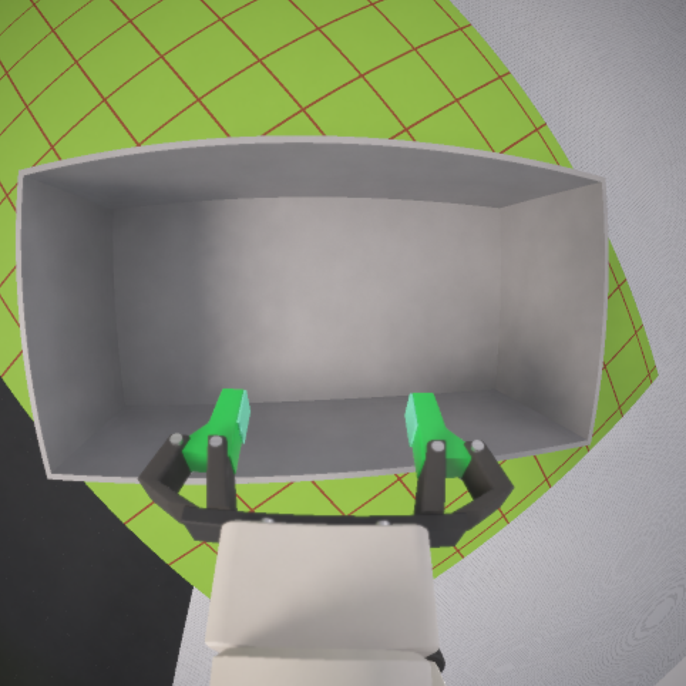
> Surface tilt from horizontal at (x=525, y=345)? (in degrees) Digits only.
90
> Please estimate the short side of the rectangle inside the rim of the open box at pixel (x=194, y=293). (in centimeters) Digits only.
16
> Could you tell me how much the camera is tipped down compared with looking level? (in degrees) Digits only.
77
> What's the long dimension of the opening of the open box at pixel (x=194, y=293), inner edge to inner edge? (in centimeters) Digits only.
31
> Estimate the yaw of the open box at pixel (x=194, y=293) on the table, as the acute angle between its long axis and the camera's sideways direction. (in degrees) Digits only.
0
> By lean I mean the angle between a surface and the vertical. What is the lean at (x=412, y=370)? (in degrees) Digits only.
90
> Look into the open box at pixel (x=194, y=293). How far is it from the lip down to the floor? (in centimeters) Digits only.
12
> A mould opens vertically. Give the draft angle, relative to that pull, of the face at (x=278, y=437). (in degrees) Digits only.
0
